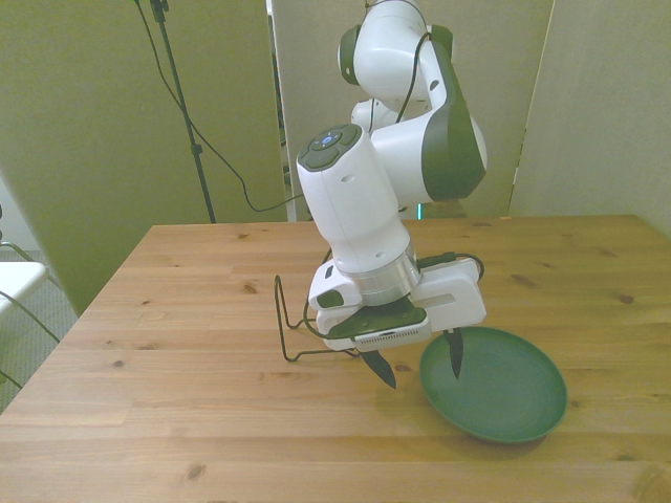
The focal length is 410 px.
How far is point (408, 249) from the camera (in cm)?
43.1
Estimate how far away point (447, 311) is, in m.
0.466
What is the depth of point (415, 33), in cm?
55.4
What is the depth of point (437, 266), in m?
0.452
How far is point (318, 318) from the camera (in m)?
0.490
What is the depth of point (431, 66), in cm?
50.4
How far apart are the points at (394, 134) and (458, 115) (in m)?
0.067
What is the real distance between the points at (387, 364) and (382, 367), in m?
0.013
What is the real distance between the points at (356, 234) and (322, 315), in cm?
13.4
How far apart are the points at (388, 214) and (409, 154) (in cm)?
7.4
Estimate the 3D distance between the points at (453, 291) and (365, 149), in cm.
18.5
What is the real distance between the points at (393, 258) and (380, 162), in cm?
9.6
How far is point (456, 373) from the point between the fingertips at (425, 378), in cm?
4.8
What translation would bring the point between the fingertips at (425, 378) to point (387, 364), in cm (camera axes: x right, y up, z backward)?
-5.2, 2.2, 0.7
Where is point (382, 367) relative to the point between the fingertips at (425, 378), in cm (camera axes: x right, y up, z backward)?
-6.0, 2.0, 1.7
